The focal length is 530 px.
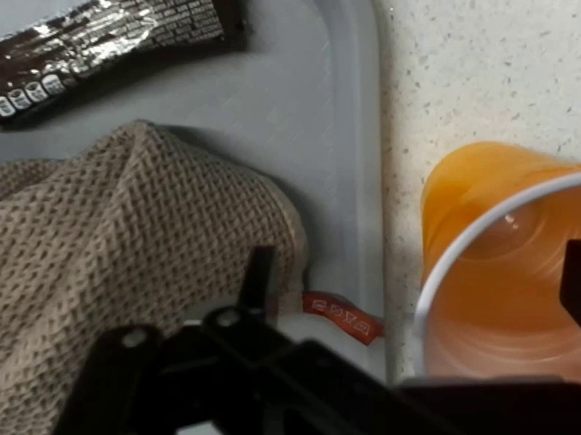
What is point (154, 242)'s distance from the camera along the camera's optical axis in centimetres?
19.3

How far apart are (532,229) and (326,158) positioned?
0.096 meters

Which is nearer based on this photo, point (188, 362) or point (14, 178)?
point (188, 362)

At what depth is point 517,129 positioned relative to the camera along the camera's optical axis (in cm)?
23.0

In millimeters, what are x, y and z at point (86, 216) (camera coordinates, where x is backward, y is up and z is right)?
(-195, 0, -73)

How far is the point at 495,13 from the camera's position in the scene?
215 mm

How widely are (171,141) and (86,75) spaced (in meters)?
0.041

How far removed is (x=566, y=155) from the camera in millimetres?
232

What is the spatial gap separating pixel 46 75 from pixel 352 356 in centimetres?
19.0

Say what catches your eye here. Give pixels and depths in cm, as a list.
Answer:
- tray [309,80]: 22.9 cm
- cloth [134,240]: 18.7 cm

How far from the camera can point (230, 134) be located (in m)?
0.240

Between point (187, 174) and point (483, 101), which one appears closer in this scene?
point (187, 174)

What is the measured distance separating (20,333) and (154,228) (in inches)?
2.40

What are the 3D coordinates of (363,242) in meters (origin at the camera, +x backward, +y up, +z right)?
(-0.238, -0.011, 0.033)

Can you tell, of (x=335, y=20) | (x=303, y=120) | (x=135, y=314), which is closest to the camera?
(x=135, y=314)

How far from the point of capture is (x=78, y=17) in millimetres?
204

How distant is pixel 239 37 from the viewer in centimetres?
22.6

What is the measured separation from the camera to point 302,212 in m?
0.250
